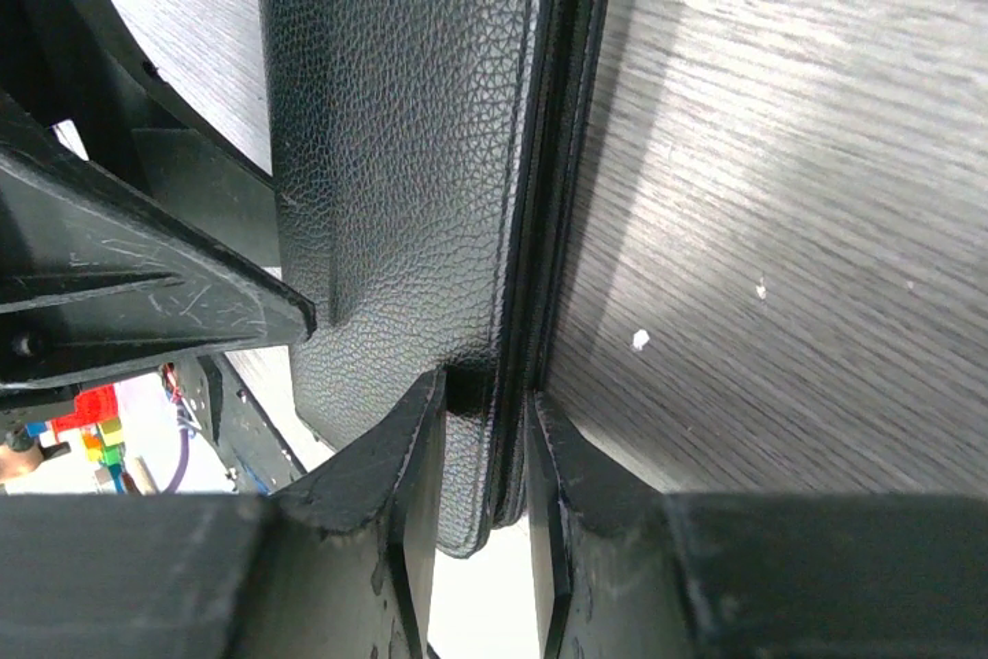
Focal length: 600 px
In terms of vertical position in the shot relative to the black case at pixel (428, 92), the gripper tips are further down.
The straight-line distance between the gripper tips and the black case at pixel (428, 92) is 73 millimeters.
